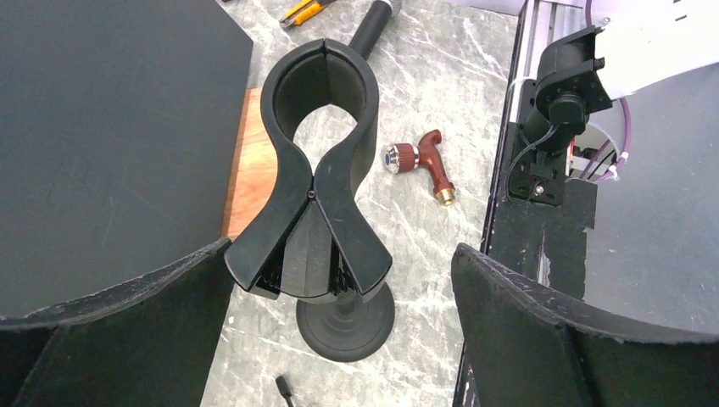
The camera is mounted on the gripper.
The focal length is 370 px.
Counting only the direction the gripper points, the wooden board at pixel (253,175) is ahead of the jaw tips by 0.244 meters.
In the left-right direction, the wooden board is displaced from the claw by 0.132 meters to the left.
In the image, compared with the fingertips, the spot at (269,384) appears lower.
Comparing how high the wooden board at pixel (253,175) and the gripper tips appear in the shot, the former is higher.
